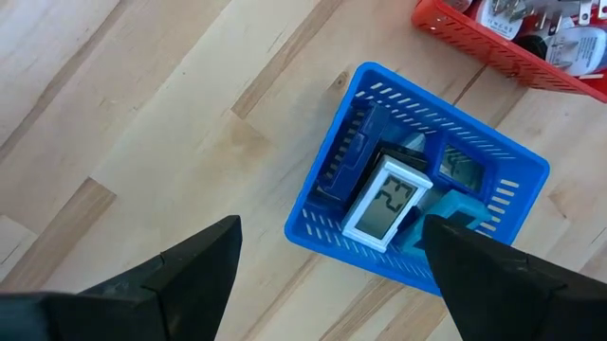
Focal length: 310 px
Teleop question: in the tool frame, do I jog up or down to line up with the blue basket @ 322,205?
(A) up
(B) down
(B) down
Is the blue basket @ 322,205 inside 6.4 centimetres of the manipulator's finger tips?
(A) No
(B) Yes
(A) No
